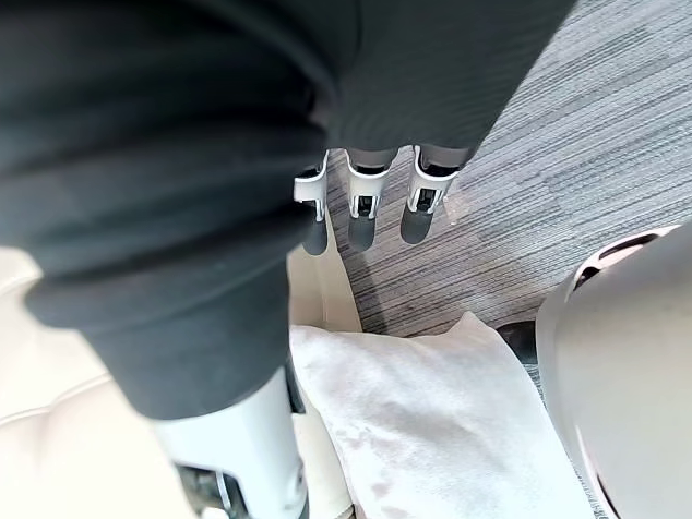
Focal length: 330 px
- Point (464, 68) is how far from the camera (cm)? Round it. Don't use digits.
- Six centimetres.
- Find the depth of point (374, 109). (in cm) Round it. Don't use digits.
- Seven centimetres.
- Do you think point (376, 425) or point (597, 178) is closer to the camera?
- Point (376, 425).
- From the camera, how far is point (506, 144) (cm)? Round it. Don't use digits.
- Sixty-three centimetres.
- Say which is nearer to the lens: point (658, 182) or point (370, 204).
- Point (370, 204).
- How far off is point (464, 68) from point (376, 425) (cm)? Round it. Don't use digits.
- Twenty-eight centimetres.
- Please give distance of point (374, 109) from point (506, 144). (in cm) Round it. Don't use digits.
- Sixty-five centimetres.
